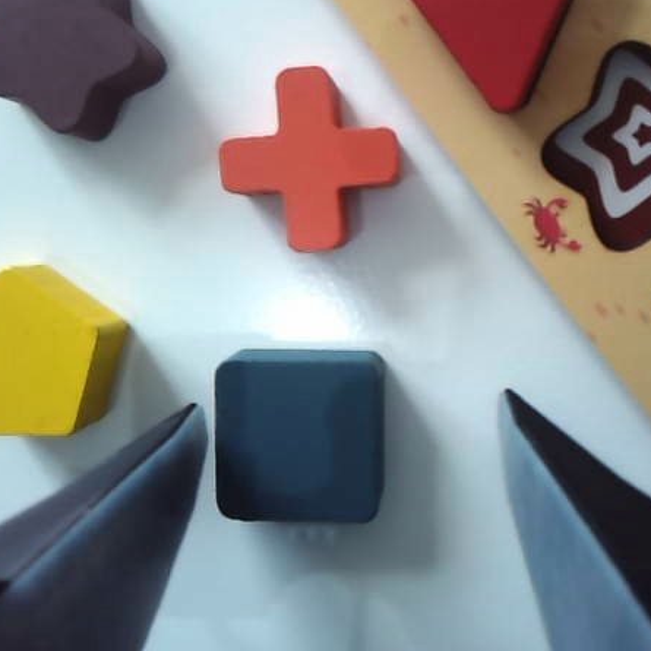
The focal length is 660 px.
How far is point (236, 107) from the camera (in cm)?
14.7
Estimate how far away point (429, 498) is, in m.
0.153
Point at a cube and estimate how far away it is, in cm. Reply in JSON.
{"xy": [300, 436], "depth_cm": 14.0}
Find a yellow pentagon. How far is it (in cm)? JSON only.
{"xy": [28, 348], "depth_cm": 14.3}
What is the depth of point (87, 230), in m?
0.153
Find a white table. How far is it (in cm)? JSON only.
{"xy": [395, 316], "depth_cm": 14.9}
